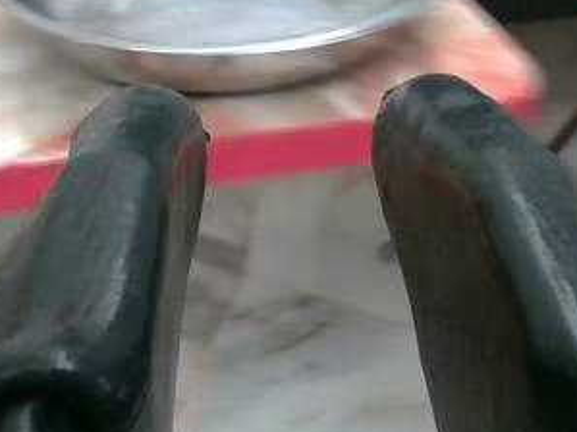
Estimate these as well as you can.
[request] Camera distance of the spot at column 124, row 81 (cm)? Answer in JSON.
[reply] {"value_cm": 26.4}
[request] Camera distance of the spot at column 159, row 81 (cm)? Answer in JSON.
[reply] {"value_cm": 25.5}
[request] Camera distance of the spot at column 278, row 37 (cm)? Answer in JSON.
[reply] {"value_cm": 28.2}
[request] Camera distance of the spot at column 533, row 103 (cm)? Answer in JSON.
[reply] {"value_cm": 26.1}
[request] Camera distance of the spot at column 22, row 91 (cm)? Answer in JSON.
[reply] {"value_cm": 26.8}
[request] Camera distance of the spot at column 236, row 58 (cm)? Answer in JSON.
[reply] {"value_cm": 24.4}
